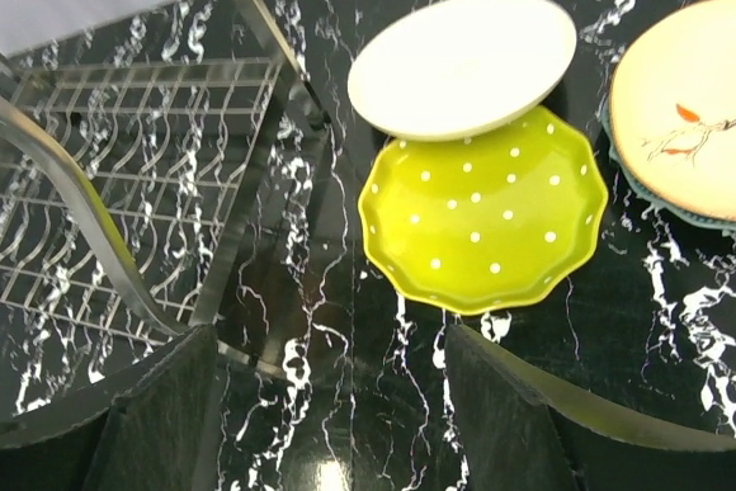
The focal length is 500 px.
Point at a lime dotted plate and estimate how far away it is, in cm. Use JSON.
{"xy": [477, 223], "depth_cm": 41.3}
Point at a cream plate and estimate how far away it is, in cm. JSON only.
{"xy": [470, 61], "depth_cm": 47.1}
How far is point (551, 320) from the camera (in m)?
0.375
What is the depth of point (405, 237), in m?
0.429
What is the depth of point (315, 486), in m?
0.390
